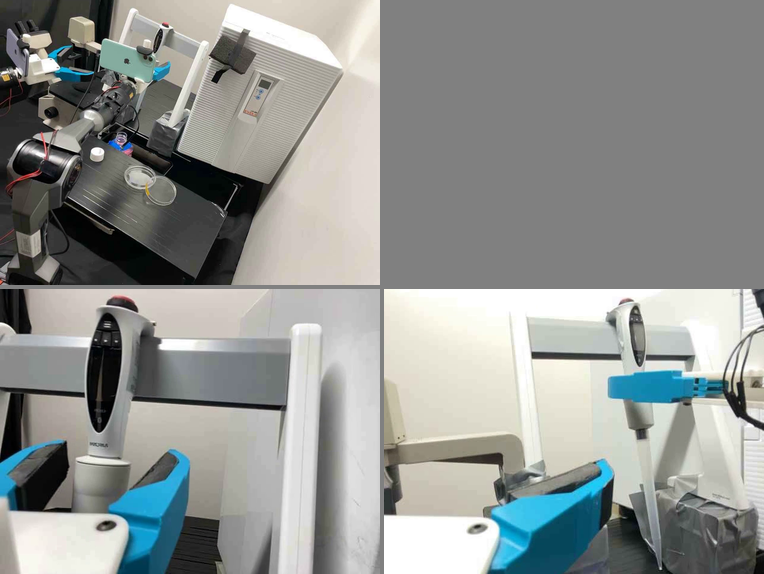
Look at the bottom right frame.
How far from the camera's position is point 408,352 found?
0.71 meters

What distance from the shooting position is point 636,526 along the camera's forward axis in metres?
0.59

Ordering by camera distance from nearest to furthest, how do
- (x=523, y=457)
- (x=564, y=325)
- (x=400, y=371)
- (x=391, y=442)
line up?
(x=391, y=442) → (x=523, y=457) → (x=564, y=325) → (x=400, y=371)

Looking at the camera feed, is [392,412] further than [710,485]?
No

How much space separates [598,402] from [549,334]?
1.057 ft

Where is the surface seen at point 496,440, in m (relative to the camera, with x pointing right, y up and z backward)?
(-0.081, -0.009, -0.276)

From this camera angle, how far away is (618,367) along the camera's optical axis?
1.898ft

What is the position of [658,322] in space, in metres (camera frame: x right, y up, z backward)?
(0.157, 0.203, -0.497)

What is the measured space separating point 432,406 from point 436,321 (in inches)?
9.30

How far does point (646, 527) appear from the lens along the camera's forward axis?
48.0 centimetres

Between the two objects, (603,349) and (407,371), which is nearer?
(603,349)

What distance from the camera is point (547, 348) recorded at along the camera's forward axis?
336 mm

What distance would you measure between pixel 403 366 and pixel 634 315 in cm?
65.1

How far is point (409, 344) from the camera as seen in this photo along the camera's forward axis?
0.71 metres

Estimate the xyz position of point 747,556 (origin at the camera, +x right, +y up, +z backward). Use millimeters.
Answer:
(243, -176, -371)

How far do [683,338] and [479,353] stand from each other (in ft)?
1.90

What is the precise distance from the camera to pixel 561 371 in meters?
0.87

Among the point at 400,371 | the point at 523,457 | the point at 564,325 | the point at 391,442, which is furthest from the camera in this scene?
the point at 400,371

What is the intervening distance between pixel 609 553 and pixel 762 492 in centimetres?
26.2

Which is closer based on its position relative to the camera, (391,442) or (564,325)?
(391,442)

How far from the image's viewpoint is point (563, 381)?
87.0 centimetres

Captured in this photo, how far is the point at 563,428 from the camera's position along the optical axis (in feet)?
2.87

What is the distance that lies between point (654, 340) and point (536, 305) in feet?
1.80
